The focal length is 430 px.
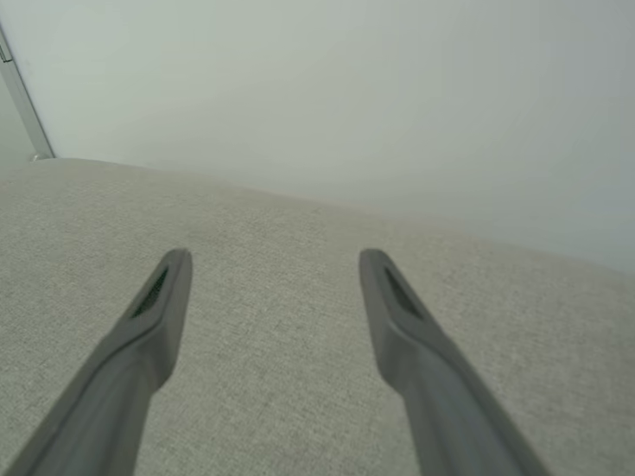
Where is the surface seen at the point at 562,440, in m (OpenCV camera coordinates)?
(0.105, 0.087, 0.191)

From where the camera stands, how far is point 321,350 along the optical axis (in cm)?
23.2

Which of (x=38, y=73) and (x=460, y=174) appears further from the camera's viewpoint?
(x=38, y=73)

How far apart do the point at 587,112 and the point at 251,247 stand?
335 mm

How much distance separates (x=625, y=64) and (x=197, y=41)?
47.2 cm

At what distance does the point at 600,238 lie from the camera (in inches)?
18.19

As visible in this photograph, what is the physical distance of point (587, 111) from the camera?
41.1 centimetres

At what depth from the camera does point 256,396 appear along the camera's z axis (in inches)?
8.14

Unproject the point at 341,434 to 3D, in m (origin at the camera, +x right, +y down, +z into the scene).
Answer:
(0.010, 0.088, 0.191)

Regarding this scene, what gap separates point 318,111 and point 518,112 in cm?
21.9

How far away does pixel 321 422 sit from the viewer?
196 millimetres

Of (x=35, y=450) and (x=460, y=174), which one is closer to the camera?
(x=35, y=450)

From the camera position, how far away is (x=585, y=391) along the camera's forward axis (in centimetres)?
21.2

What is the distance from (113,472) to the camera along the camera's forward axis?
0.060m

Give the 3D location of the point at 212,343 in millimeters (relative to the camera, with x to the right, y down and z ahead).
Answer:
(-60, 60, 236)

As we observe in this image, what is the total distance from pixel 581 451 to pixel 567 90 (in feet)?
1.110

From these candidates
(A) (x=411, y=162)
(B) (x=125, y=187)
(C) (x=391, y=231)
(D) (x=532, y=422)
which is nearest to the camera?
(D) (x=532, y=422)

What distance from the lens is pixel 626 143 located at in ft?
1.350

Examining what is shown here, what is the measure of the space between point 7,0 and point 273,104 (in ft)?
1.878

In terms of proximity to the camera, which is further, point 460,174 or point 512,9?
point 460,174

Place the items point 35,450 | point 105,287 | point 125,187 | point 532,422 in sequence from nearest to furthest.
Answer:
1. point 35,450
2. point 532,422
3. point 105,287
4. point 125,187

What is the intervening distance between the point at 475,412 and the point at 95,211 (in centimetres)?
39.4

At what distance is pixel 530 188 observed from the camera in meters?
0.467
